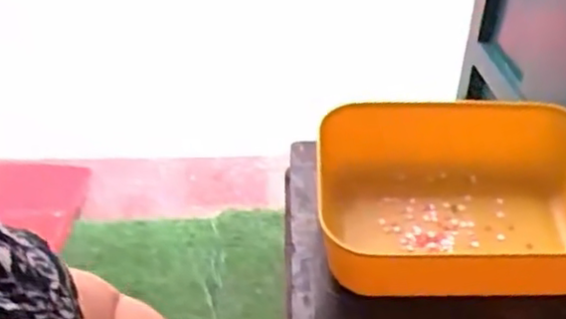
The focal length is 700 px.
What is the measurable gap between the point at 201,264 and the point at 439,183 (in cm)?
108.7

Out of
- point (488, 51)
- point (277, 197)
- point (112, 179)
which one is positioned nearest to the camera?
point (488, 51)

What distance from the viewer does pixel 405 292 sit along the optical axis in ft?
1.425

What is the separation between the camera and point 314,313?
0.441 metres

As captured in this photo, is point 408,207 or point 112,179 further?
point 112,179

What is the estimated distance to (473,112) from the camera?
497 mm

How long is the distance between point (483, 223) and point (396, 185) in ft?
0.265

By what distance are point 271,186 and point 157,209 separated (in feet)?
1.057

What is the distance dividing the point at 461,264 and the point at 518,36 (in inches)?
38.71

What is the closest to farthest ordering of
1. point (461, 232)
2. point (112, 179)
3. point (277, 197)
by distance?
point (461, 232), point (277, 197), point (112, 179)

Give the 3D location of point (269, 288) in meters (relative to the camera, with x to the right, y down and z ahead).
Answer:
(-0.028, 0.267, 1.434)

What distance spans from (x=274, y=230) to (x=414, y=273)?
1.176 metres

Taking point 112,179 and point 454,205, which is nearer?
point 454,205

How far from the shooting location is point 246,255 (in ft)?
4.925

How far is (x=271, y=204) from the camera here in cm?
167.6

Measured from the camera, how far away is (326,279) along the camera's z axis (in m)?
0.456

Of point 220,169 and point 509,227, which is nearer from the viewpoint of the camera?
point 509,227

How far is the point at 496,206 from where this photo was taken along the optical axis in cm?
49.7

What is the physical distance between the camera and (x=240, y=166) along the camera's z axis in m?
1.726

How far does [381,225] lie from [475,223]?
0.220 ft

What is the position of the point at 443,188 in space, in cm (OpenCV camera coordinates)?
(12.4, 2.3, 53.2)

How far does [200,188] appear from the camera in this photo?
5.774 feet

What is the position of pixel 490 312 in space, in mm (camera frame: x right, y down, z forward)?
(133, 98, 434)
